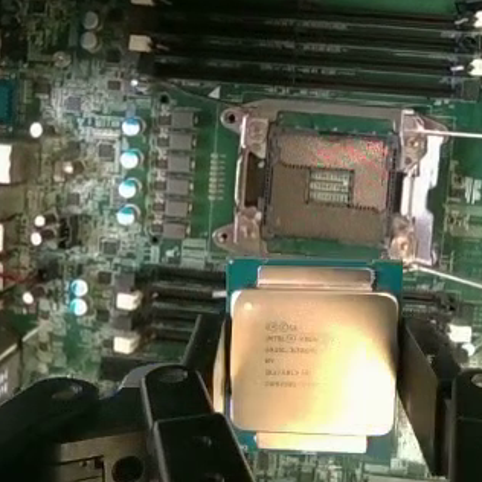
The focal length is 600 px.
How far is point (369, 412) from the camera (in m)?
0.139
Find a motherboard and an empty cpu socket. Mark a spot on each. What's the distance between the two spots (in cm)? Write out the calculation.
Motherboard: pixel (86, 170), depth ≈ 28.9 cm
Empty cpu socket: pixel (321, 179), depth ≈ 27.5 cm
Difference in the image plane ≈ 11.2 cm
Depth difference = 28.9 − 27.5 = 1.4 cm
Straight-line distance = √(difference in the image plane² + depth difference²) = √(11.2² + 1.4²) = 11.3 cm
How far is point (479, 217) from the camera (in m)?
0.277
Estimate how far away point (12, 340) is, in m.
0.293
